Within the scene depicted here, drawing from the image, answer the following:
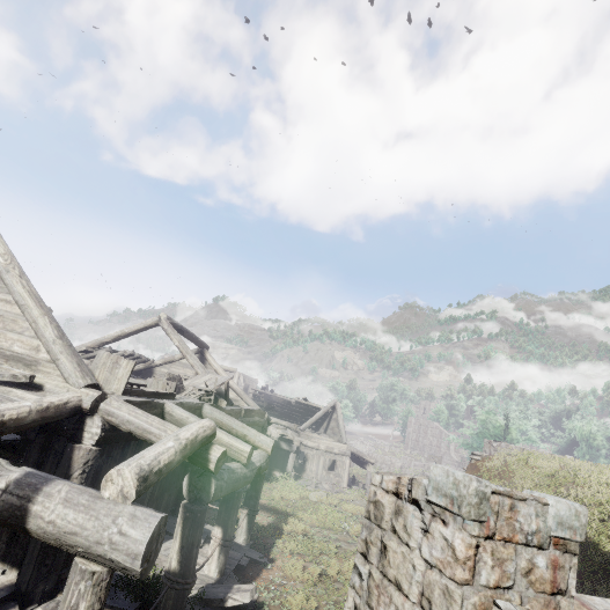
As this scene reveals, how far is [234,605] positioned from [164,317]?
41.8ft

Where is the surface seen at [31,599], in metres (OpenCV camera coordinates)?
(-4.10, 4.43, 5.18)

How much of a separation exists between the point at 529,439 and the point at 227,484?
4569 centimetres

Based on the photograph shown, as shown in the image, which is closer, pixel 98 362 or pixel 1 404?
pixel 1 404

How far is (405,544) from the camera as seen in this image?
314 cm

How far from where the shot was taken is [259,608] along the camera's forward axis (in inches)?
264

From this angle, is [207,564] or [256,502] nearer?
[207,564]

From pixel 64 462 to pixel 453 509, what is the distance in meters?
6.09

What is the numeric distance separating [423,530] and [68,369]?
21.1 ft

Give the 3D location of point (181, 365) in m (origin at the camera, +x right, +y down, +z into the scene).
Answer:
(-7.15, 3.59, 20.91)

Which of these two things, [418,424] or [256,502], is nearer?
[256,502]

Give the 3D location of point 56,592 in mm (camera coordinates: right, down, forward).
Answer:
(-3982, 4614, 5549)

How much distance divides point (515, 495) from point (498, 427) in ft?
154

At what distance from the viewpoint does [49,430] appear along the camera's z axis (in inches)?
244

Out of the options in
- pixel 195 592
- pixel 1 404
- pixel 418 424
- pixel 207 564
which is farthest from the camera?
pixel 418 424

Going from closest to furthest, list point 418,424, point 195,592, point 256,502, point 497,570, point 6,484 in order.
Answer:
point 497,570 → point 6,484 → point 195,592 → point 256,502 → point 418,424

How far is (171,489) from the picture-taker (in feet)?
31.1

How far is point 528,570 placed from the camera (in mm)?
2857

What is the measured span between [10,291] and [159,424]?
13.6 ft

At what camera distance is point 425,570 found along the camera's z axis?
2.87 meters

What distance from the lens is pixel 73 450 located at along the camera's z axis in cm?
596

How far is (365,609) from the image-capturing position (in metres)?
3.27

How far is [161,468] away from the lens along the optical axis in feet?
14.8
